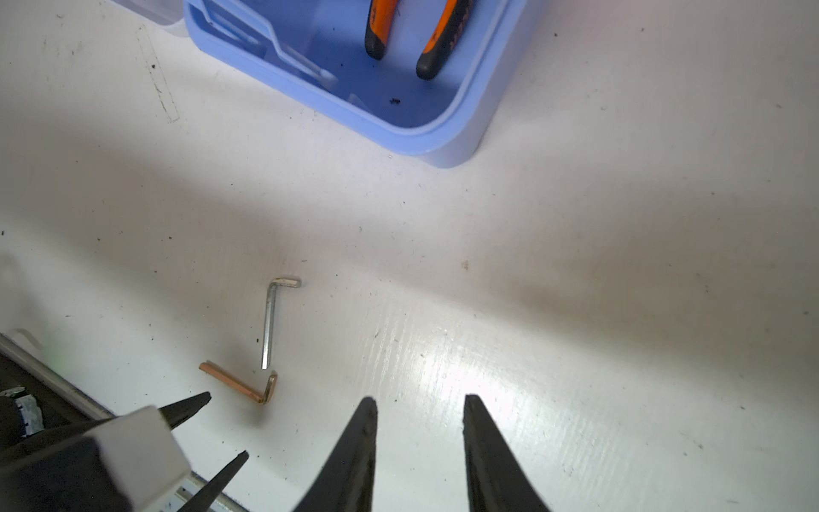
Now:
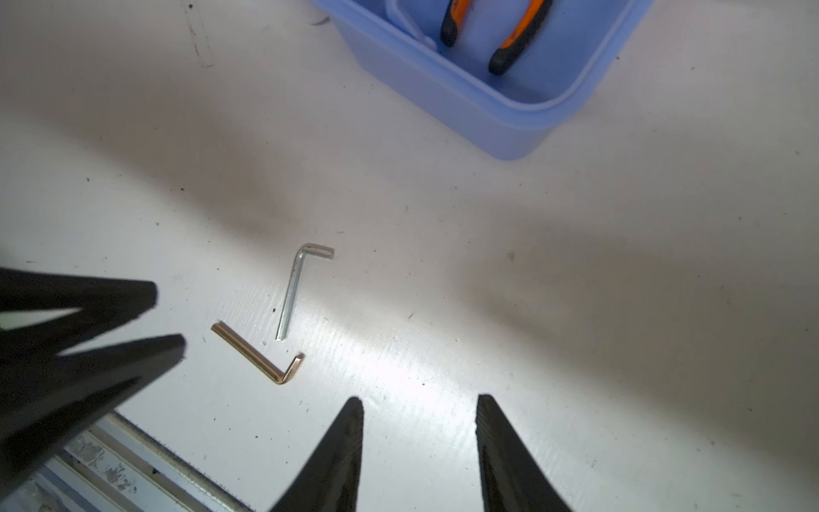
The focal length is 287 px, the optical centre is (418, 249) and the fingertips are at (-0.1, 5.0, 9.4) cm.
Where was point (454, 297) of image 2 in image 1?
[415, 312]
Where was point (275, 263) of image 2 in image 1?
[253, 297]
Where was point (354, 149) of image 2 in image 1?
[307, 179]
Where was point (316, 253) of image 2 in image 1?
[285, 284]
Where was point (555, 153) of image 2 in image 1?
[498, 150]
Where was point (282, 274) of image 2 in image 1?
[260, 306]
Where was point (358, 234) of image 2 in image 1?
[321, 260]
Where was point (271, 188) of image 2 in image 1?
[240, 227]
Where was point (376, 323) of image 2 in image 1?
[346, 345]
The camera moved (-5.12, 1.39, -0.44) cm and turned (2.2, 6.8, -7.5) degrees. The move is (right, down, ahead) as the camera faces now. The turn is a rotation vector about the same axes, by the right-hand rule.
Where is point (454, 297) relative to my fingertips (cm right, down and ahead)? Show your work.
In image 1: (415, 312)
Lens distortion: small
Corrected for the turn = (415, 312) rotated by (-2.2, -6.8, 7.5) degrees = (372, 321)
Shift in x = 372 - 454 = -82 px
Pixels from centre = 372 - 418 = -46 px
Depth = (focal length * move right - pixels from centre * move ahead) / shift = (287 * (-5.12) - (-46) * (-0.44)) / (-82) = (-1469.44 - 20.24) / (-82) = -1489.68 / (-82) = 18.2 cm
Right of the camera: about 2.3 cm
Down from the camera: about 2.8 cm
From the fingertips = (right, down, depth) - fingertips = (2.3, 2.8, 18.2) - (-0.1, 5.0, 9.4) = (2.4, -2.2, 8.8) cm
Would closing now pinch that exact spot? no
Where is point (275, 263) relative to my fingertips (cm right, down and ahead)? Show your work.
In image 1: (253, 297)
Lens distortion: small
Corrected for the turn = (253, 297) rotated by (-2.2, -6.8, 7.5) degrees = (197, 287)
Shift in x = 197 - 275 = -78 px
Pixels from centre = 197 - 418 = -221 px
Depth = (focal length * move right - pixels from centre * move ahead) / shift = (287 * (-5.12) - (-221) * (-0.44)) / (-78) = (-1469.44 - 97.24) / (-78) = -1566.68 / (-78) = 20.1 cm
Right of the camera = (x - centre x) * depth / focal length = (275 - 418) * 20.1 / 287 = -10.0 cm
Down from the camera = (y - centre y) * depth / focal length = (263 - 249) * 20.1 / 287 = 1.0 cm
From the fingertips = (right, down, depth) - fingertips = (-10.0, 1.0, 20.1) - (-0.1, 5.0, 9.4) = (-9.9, -4.0, 10.7) cm
Would closing now pinch that exact spot? no
